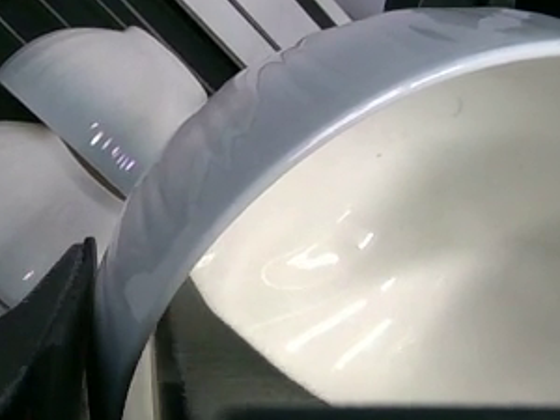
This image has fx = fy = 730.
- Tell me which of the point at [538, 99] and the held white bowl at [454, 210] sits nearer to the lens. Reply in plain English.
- Of the point at [538, 99] and the held white bowl at [454, 210], the shallower in depth is the point at [538, 99].
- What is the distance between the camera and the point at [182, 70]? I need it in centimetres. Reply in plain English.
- The z-distance from the camera to the point at [182, 70] is 34.0 centimetres.
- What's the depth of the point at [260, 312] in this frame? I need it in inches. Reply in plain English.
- Looking through the camera, the point at [260, 312] is about 6.5 inches away.
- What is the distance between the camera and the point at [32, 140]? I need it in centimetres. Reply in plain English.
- Looking through the camera, the point at [32, 140] is about 29.5 centimetres away.
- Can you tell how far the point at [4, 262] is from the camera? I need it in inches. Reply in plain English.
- From where the picture was taken, the point at [4, 262] is about 10.7 inches away.
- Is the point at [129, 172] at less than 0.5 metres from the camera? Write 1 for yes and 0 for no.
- 1
